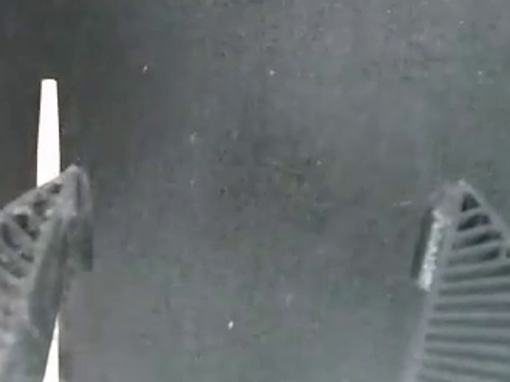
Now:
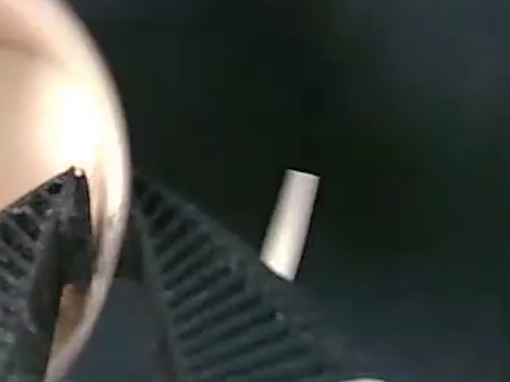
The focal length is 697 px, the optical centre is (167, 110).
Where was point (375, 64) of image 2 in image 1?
out of view
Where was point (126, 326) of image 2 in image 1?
out of view
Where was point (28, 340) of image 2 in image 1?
on the gripper
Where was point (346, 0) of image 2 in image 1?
out of view
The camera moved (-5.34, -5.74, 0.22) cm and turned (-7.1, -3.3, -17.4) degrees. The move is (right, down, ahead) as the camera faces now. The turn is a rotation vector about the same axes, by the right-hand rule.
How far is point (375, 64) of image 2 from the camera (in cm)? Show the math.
Same point in image 1: out of view, so can't triangulate
Depth ≈ 19.6 cm
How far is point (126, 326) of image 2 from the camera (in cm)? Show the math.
Same point in image 1: out of view, so can't triangulate
Depth ≈ 19.1 cm
